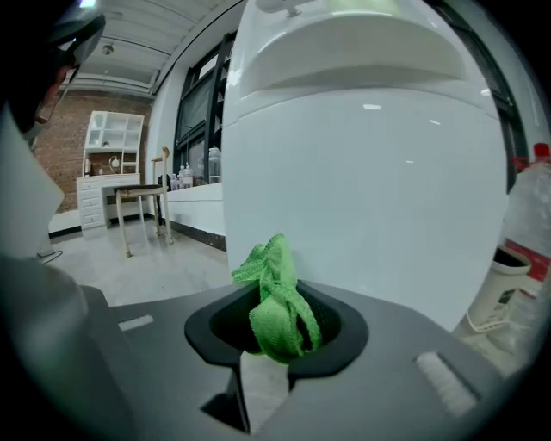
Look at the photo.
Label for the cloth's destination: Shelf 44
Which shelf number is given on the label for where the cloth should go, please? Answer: Shelf 44
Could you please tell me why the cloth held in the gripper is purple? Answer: It's actually green, not purple.
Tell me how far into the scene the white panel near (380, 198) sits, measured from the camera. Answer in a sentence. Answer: From the lens, the white panel near (380, 198) is about 7.1 centimetres away.
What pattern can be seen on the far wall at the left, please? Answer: A brick pattern
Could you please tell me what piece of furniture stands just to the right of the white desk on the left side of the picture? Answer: It is a chair with a pale frame.
